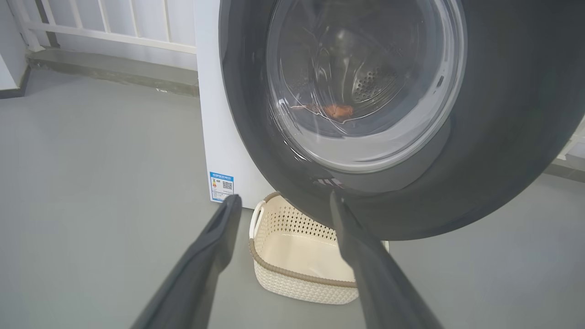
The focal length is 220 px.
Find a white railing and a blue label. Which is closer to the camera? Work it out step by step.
White railing: pixel (116, 37), depth ≈ 113.6 cm
Blue label: pixel (221, 185), depth ≈ 59.8 cm
Comparison: 59.8 < 113.6
Closer: blue label
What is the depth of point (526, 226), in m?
0.785
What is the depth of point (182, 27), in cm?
108.8
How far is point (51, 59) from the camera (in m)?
1.126
